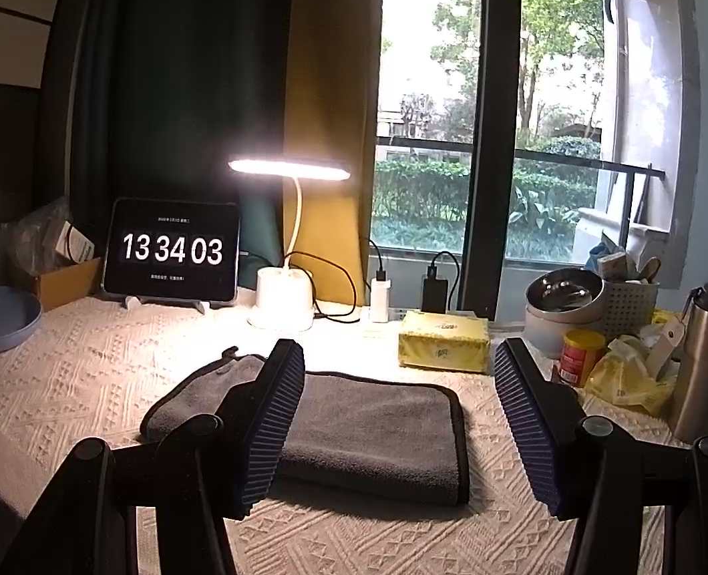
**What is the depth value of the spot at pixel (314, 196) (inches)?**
around 24.9 inches

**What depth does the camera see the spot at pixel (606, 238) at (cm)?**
around 60.0 centimetres

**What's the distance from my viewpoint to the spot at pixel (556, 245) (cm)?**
around 241.0 centimetres

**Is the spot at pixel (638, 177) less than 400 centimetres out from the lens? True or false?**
true

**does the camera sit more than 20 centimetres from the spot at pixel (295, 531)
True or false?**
true

